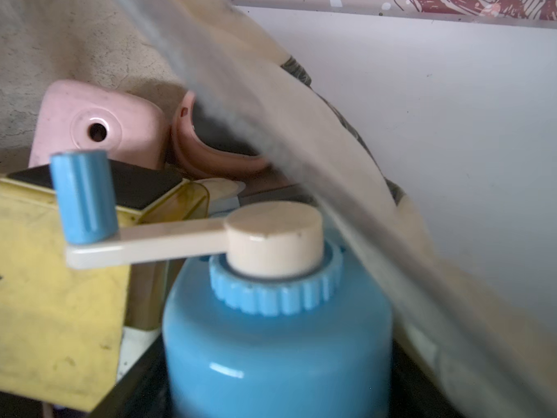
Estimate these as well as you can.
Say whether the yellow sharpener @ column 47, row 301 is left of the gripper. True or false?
true
